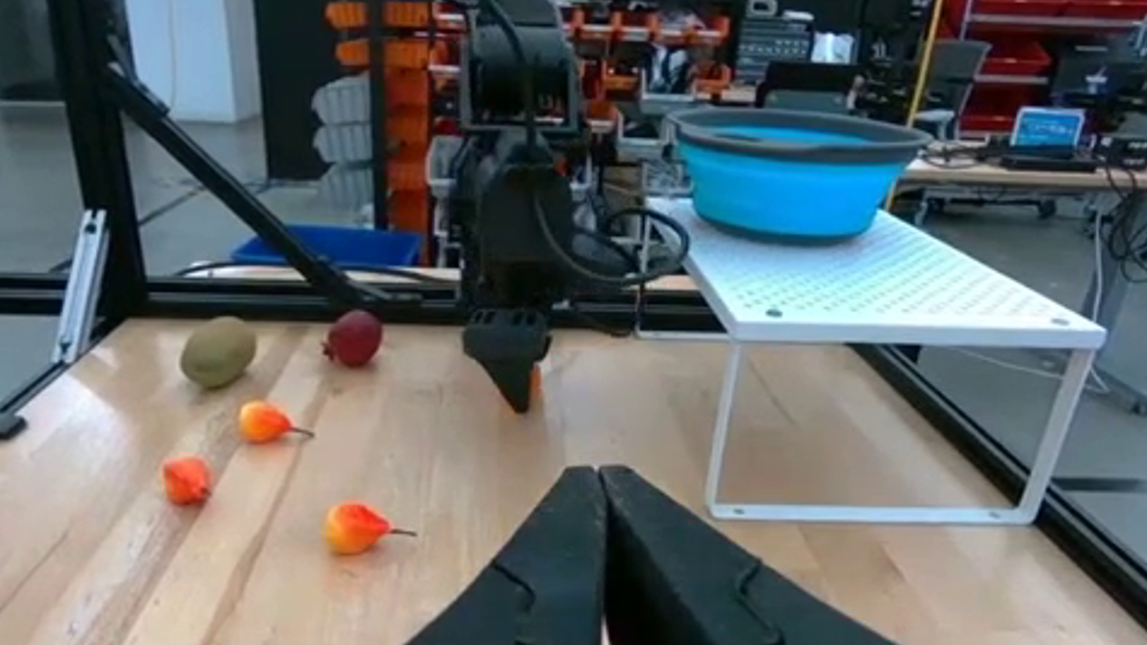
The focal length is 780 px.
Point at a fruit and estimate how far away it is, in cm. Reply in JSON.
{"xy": [220, 344], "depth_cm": 63.6}
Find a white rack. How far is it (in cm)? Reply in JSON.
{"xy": [882, 288], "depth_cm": 50.1}
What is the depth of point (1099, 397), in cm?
268.5
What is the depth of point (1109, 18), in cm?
406.7
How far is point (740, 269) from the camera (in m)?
0.528
